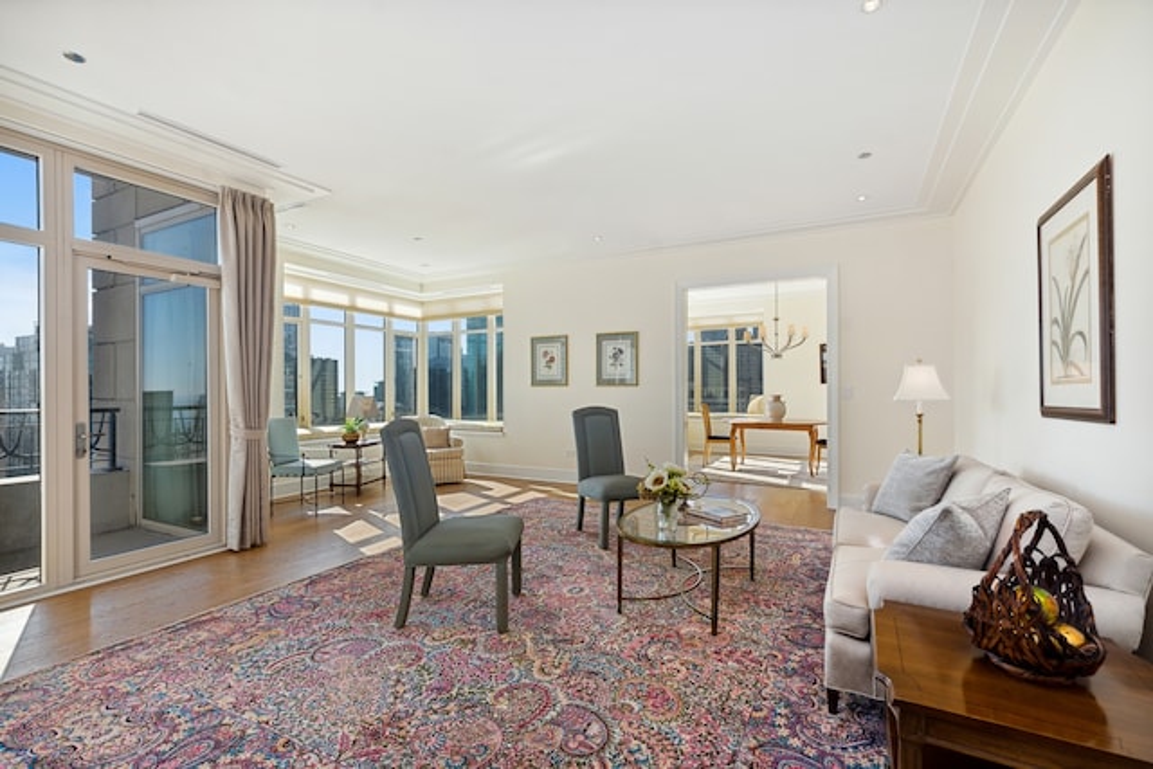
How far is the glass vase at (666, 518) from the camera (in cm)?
306.7
